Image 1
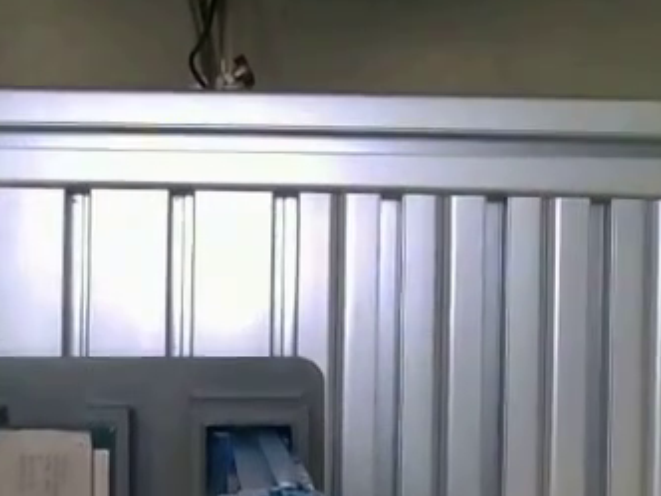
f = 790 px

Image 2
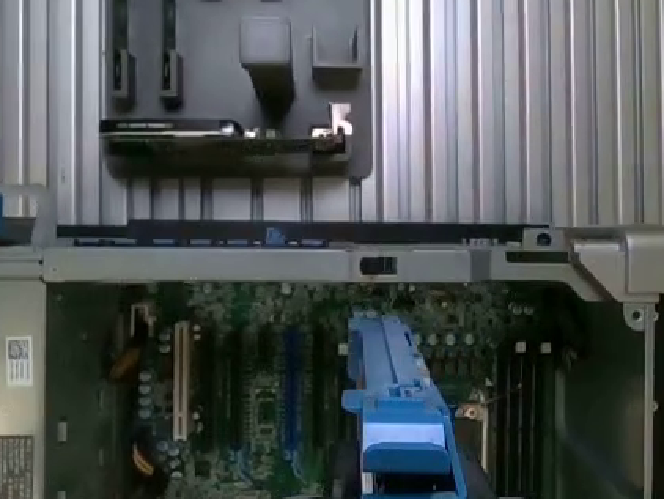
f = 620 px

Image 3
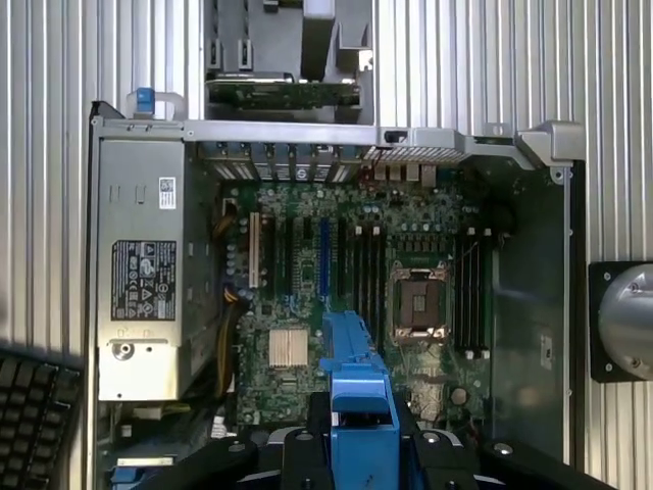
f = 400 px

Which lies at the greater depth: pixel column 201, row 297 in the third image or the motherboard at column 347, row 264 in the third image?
I'd go with the motherboard at column 347, row 264 in the third image.
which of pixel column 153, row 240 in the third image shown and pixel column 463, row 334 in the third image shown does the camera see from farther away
Pixel column 463, row 334 in the third image shown lies farther out.
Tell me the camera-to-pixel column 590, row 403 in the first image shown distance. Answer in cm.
Close to 30.8 centimeters.
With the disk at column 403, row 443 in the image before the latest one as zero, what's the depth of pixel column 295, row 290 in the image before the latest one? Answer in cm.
It's 35.0 centimeters deeper.
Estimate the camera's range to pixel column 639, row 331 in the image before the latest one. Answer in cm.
The camera is 34.5 centimeters from pixel column 639, row 331 in the image before the latest one.
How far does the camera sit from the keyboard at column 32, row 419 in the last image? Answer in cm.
The depth is 43.8 centimeters.
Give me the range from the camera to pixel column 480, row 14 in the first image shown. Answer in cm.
119.5 centimeters, roughly.
